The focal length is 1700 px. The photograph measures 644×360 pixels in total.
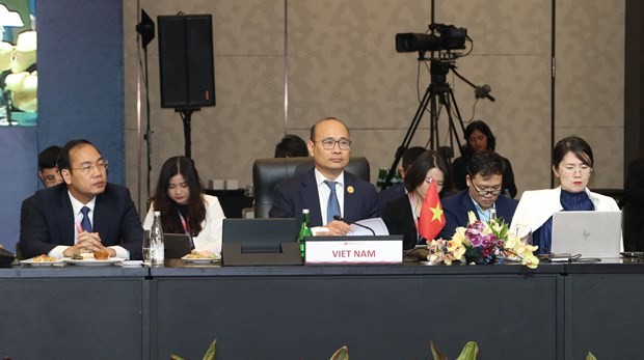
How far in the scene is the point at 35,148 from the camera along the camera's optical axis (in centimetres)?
1090

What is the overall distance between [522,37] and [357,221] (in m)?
7.07

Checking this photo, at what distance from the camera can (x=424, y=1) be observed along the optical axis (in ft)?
44.5

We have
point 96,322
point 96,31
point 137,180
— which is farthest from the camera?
point 137,180

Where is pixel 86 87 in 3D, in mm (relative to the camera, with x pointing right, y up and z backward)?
(-1482, 582, -10729)

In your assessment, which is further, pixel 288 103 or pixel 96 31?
pixel 288 103

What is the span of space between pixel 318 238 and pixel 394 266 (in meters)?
0.28

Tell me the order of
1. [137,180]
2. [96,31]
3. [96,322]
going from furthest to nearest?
[137,180]
[96,31]
[96,322]

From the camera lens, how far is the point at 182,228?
323 inches

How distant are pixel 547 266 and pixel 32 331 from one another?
1731mm

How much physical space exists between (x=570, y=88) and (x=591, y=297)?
806 centimetres

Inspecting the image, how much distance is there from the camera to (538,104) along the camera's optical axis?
1372 cm

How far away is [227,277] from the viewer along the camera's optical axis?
18.5 feet

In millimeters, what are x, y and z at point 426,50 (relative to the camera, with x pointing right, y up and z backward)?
(696, 865, -11348)

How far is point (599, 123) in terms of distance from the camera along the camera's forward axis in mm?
13741

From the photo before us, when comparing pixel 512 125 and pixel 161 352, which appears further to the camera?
pixel 512 125

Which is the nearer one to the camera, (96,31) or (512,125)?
(96,31)

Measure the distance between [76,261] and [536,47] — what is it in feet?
27.5

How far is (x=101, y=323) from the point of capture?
18.3 feet

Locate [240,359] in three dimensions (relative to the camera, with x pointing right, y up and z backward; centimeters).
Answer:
(-27, -59, -563)

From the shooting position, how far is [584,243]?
20.0ft

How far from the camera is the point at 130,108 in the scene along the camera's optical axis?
13.3 meters

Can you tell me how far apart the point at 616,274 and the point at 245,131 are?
7.87 metres
